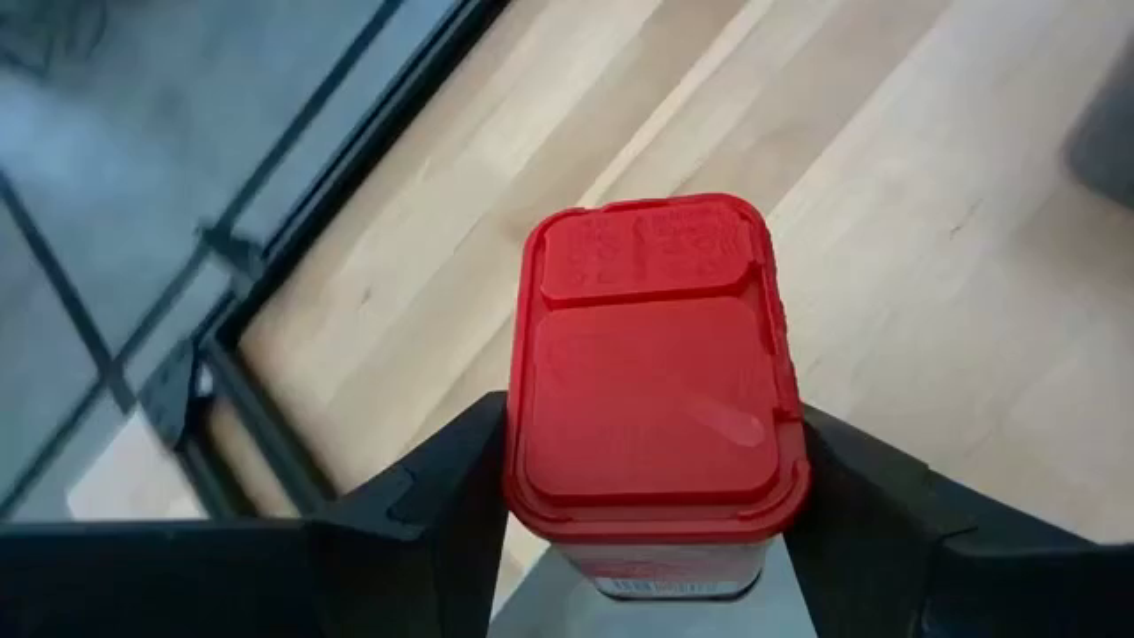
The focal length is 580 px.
The distance from the camera to the red lid is 97mm.
From the image, the width of the red lid is estimated at 47mm.
